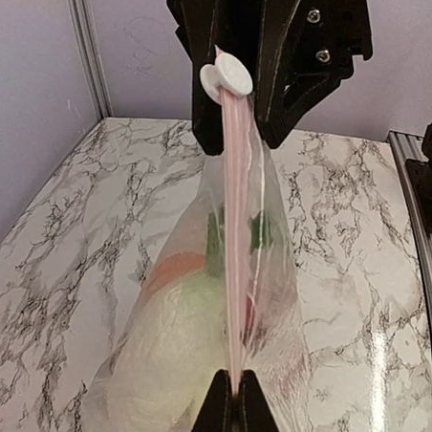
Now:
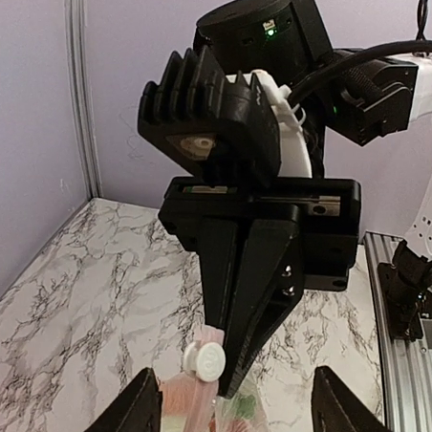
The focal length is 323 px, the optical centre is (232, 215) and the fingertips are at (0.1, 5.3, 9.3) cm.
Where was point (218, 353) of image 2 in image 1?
[241, 67]
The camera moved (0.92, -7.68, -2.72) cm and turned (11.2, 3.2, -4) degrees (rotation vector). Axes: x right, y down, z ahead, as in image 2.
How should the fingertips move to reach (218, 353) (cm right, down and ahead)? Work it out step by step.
Same point in image 1: (241, 67)
Lens distortion: noticeable, but triangulation still works here
Without the rotation = (241, 67) rotated by (-11.2, -3.2, 4) degrees = (230, 138)
Disparity in y = 138 − 353 = -215 px
Pixels from centre = 138 − 215 = -77 px
Depth = (focal length × move down − pixels from centre × move ahead) ÷ disparity = (323 × (-7.68) − (-77) × (-2.72)) ÷ (-215) = (-2480.64 − 209.44) ÷ (-215) = -2690.08 ÷ (-215) = 12.5 cm
Right of the camera ≈ -0.6 cm
Down from the camera ≈ 5.7 cm
From the fingertips = (right, down, depth) − fingertips = (-0.6, 5.7, 12.5) − (0.1, 5.3, 9.3) = (-0.7, 0.4, 3.2) cm
Between the fingers? no
